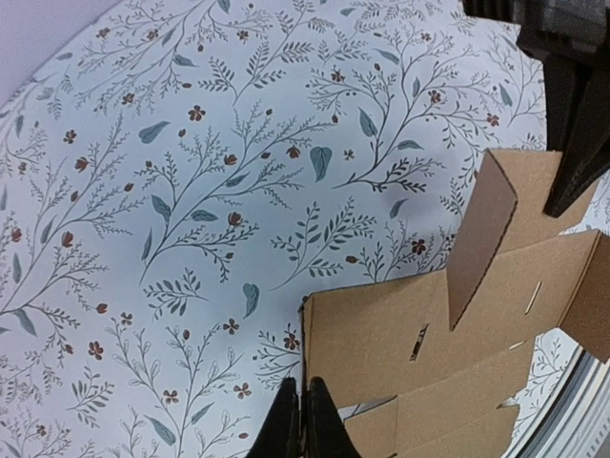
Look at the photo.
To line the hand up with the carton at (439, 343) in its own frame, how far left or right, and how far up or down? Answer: 0.078 m to the right, then 0.046 m down.
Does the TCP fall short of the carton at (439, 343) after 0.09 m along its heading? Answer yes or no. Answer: No.
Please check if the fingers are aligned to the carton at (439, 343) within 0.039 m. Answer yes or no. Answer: No.
